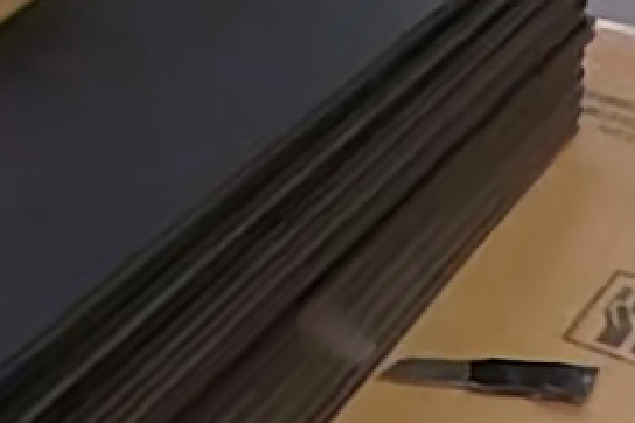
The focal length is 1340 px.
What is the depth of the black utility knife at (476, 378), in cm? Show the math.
Opposite edges: (391, 363), (593, 388)
Physical size across the line of sight ≈ 9.7 cm
Apparent size = √((593 - 391)² + (388 - 363)²) = 204 px
Depth = focal length · physical size / apparent size = 1340 · 9.7 / 204 = 63.7 cm
